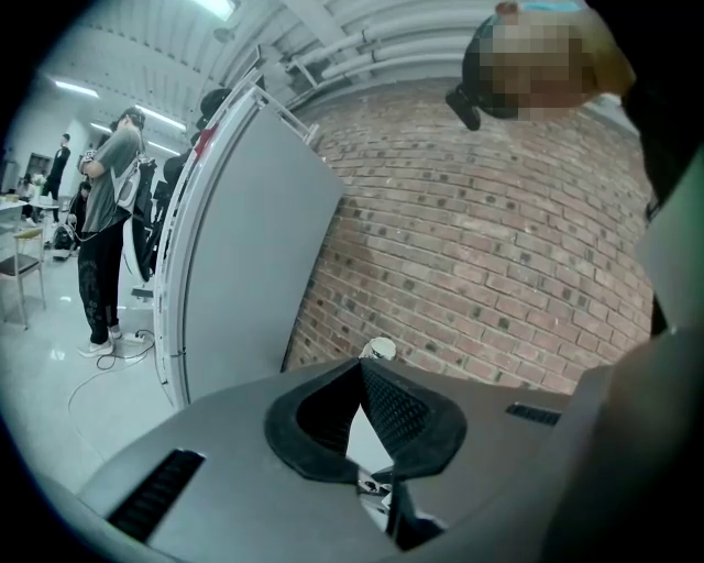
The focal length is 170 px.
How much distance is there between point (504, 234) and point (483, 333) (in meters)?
0.34

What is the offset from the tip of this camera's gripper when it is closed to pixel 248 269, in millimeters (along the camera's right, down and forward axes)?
(-366, -84, 381)

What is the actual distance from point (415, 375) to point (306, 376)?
6.0 centimetres

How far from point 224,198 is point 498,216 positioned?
861mm

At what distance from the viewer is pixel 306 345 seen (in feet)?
2.65

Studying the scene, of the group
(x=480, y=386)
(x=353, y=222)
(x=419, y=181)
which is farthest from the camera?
(x=353, y=222)

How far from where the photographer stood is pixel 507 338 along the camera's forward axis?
0.41 meters

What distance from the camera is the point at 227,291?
0.45 meters

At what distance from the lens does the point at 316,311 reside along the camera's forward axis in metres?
0.80

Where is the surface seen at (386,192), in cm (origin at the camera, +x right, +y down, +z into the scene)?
(13.3, -38.3, 68.1)

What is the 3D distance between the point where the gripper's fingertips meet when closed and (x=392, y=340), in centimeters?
53.9

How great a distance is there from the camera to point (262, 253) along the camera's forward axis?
515 mm

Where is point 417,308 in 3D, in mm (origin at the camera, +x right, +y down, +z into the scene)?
(219, 105, 572)

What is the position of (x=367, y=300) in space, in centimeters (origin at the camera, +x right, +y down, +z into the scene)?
(4.6, 8.8, 66.9)

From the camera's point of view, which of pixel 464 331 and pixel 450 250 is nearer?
pixel 464 331

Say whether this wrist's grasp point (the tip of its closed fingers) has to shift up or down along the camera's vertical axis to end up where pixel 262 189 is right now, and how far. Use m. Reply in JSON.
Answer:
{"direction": "up", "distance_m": 0.327}

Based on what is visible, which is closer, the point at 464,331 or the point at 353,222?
the point at 464,331

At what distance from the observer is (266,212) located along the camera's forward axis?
0.47 metres

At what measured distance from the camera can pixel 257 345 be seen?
62.0cm

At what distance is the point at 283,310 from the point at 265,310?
9.0cm

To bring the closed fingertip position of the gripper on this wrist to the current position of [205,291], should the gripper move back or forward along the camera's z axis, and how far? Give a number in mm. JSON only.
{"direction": "forward", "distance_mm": 280}

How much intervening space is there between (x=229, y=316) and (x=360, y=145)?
1.04 m

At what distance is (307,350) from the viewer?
0.80 m

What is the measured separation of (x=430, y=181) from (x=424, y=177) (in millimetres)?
38

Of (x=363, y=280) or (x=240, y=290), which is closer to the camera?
(x=240, y=290)

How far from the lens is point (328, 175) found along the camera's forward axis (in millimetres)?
609

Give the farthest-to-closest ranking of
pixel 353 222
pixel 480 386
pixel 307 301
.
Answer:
1. pixel 307 301
2. pixel 353 222
3. pixel 480 386
